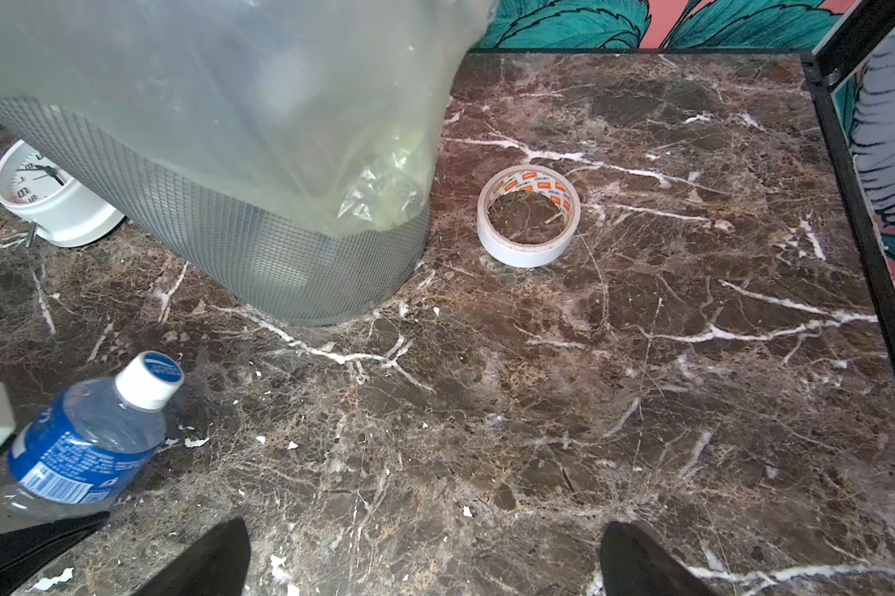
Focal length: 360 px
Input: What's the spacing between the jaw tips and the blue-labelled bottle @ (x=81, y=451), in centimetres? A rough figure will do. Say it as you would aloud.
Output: twenty-three centimetres
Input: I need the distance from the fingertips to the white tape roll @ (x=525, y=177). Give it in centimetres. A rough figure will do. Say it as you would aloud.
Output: thirty-four centimetres
